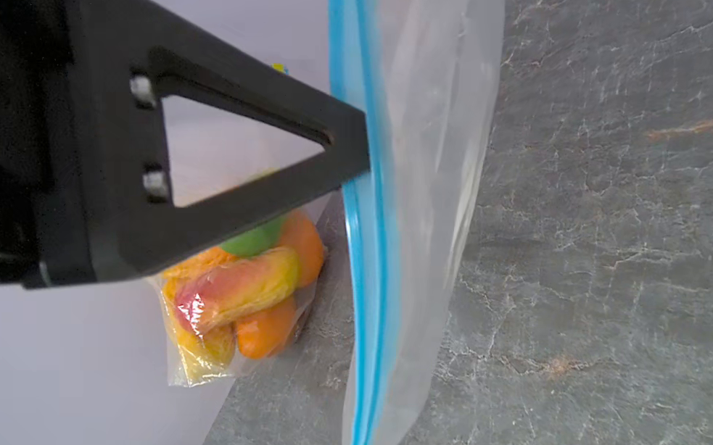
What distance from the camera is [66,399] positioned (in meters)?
0.620

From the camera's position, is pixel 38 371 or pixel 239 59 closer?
pixel 239 59

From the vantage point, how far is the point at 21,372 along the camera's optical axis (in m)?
0.601

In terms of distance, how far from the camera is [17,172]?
0.350ft

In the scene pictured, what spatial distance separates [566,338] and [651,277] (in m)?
0.065

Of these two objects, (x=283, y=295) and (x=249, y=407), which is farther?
(x=249, y=407)

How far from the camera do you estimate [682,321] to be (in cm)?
23.9

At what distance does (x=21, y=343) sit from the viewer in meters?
0.596

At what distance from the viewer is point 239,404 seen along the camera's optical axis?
23.56 inches

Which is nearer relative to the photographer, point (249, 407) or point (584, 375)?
point (584, 375)

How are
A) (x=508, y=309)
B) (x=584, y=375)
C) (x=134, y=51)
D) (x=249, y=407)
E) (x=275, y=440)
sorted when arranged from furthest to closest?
1. (x=249, y=407)
2. (x=275, y=440)
3. (x=508, y=309)
4. (x=584, y=375)
5. (x=134, y=51)

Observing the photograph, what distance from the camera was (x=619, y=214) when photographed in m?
0.303

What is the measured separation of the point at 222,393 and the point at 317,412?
0.252m

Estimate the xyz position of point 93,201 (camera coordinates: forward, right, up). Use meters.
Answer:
(0.117, -0.051, 0.003)

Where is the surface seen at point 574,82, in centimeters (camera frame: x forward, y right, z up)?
(39.1, 18.2, 11.0)

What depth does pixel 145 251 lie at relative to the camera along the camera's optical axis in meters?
0.121

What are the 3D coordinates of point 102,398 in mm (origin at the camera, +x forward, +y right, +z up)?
(635, -282, -194)

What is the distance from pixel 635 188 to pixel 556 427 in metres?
0.159

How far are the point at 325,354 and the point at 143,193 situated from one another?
405 mm

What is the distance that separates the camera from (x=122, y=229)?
0.384 ft

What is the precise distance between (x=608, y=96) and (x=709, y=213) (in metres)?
0.133

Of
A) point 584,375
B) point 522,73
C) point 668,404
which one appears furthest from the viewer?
point 522,73

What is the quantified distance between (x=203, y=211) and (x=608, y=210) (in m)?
0.275
